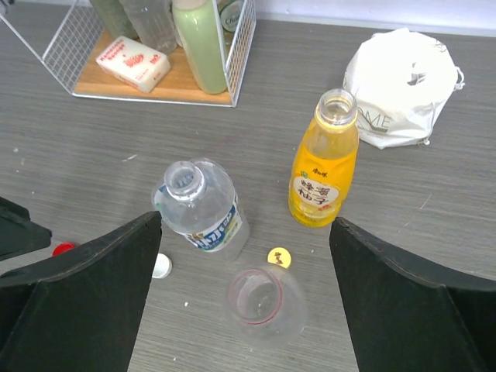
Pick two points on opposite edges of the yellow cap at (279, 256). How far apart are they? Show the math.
Physical size ≈ 2.8 cm
Opposite edges: (269, 253), (290, 260)
Apparent size = √((290 − 269)² + (260 − 253)²) = 22 px
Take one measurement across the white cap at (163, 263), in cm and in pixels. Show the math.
Physical size ≈ 2.9 cm
Opposite edges: (160, 278), (166, 255)
Apparent size = √((166 − 160)² + (278 − 255)²) = 24 px
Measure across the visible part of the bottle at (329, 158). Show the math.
Physical size ≈ 5.2 cm
Opposite edges: (296, 151), (354, 164)
Apparent size = √((354 − 296)² + (164 − 151)²) = 59 px
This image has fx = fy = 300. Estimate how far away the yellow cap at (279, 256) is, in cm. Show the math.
Depth = focal length × physical size / apparent size = 300 × 2.8 / 22 = 38.2 cm
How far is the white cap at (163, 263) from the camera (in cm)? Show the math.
Depth = focal length × physical size / apparent size = 300 × 2.9 / 24 = 36.2 cm
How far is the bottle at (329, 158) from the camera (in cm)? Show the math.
Depth = focal length × physical size / apparent size = 300 × 5.2 / 59 = 26.4 cm
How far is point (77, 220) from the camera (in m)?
0.44
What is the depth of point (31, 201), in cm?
46.2
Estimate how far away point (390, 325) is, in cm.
8.5
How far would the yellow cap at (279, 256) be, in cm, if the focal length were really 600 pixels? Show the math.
Depth = focal length × physical size / apparent size = 600 × 2.8 / 22 = 76.4 cm
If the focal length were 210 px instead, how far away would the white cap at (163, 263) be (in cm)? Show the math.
Depth = focal length × physical size / apparent size = 210 × 2.9 / 24 = 25.4 cm
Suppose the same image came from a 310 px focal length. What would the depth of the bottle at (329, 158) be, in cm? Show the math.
Depth = focal length × physical size / apparent size = 310 × 5.2 / 59 = 27.3 cm
